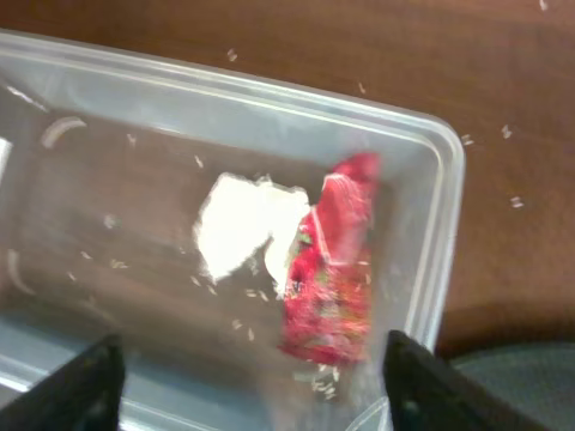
Is there a small red wrapper in this image? Answer: Yes.
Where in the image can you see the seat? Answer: This photo doesn't show any seat.
